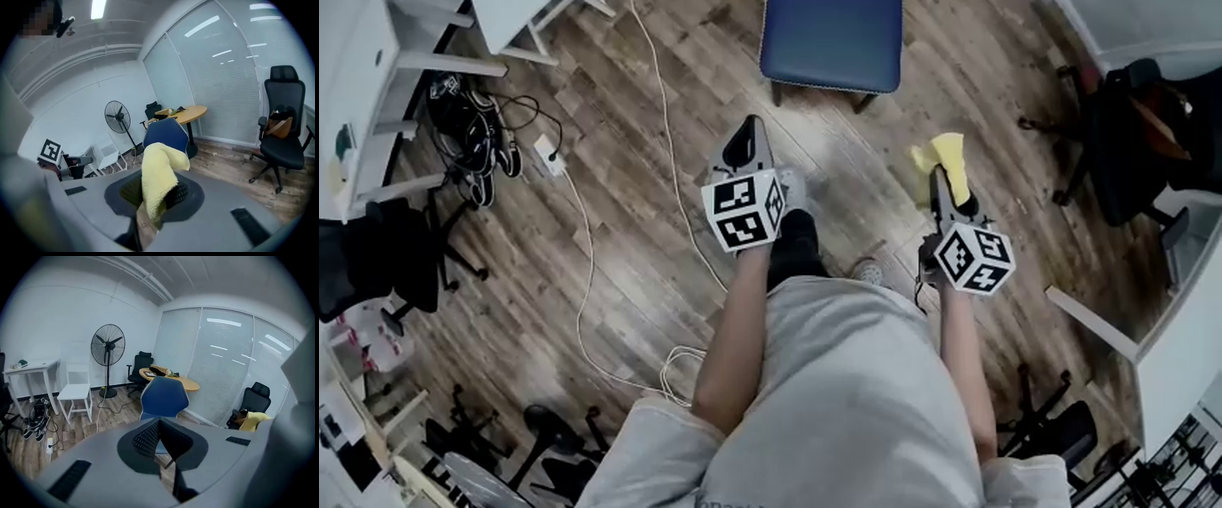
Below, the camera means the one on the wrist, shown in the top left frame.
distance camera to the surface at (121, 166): 1.550 meters
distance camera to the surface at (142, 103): 2.113 meters
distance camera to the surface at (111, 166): 1.373 meters
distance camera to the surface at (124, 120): 1.646 meters
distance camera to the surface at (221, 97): 0.857 meters
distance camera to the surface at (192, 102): 1.319 meters
